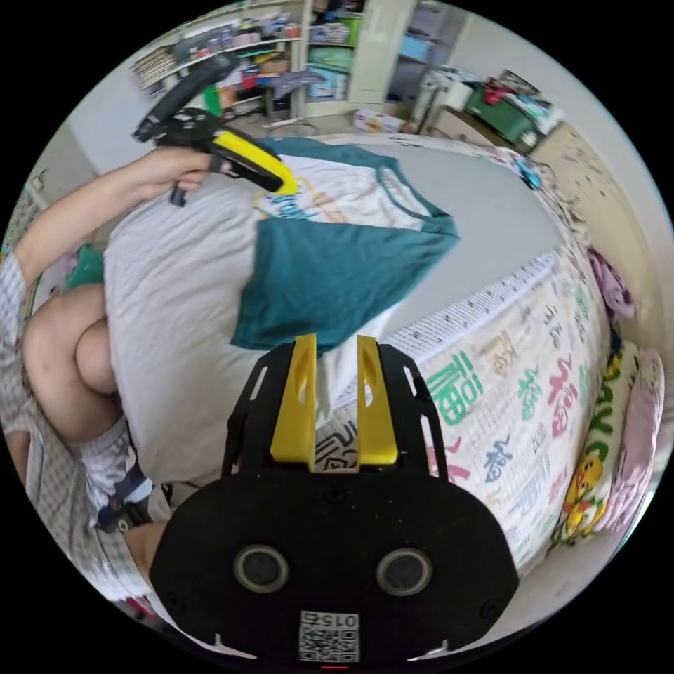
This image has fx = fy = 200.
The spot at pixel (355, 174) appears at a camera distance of 32.6 centimeters.
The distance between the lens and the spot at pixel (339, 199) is 30.5 centimeters.
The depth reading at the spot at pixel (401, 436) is 6.3 centimeters.
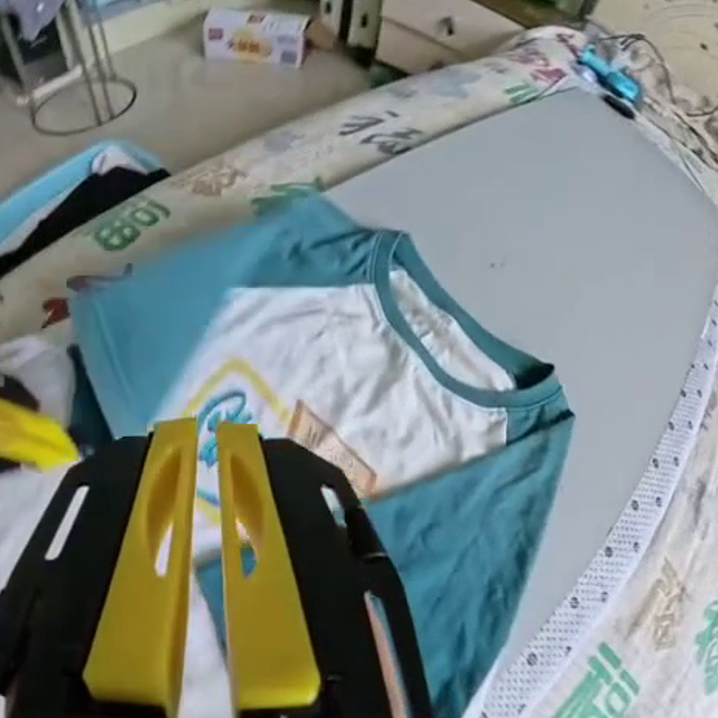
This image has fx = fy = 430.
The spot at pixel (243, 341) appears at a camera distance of 38.7 centimeters.
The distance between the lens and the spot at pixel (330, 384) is 38.5 centimeters.
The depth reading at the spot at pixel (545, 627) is 33.9 centimeters.
